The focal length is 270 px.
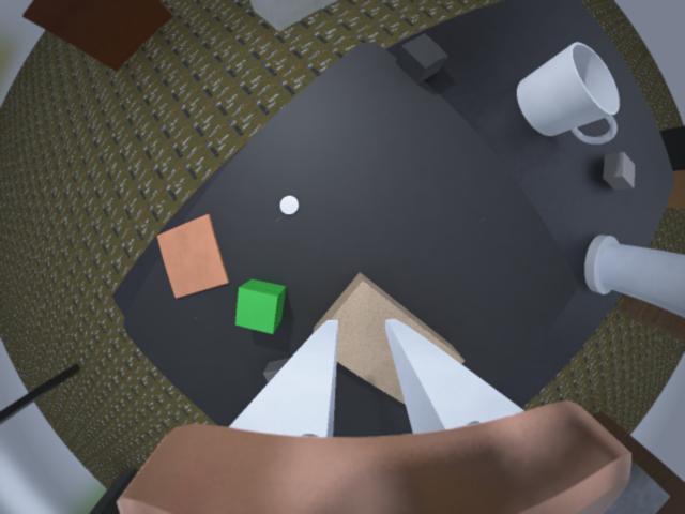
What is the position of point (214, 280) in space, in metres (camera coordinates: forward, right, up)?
(0.274, -0.143, -0.026)

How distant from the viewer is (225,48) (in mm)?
1030

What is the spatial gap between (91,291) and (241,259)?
180.1cm

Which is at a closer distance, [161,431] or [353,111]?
[353,111]

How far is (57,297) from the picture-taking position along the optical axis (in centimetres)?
120.1

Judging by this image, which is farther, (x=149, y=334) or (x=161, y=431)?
(x=161, y=431)

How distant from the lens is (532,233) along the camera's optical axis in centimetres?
27.3

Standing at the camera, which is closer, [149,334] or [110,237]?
[149,334]

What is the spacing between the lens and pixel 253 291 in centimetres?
24.0

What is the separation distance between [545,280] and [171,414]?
2000mm

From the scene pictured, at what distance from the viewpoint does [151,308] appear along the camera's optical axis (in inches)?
11.15

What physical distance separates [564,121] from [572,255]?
0.602ft

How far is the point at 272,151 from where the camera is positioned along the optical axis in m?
0.26

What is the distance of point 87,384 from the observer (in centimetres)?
129.4

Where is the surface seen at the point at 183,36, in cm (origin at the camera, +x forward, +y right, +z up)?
(100.4, -94.6, 130.9)

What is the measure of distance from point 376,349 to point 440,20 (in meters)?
1.68

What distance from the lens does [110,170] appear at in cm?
110.2
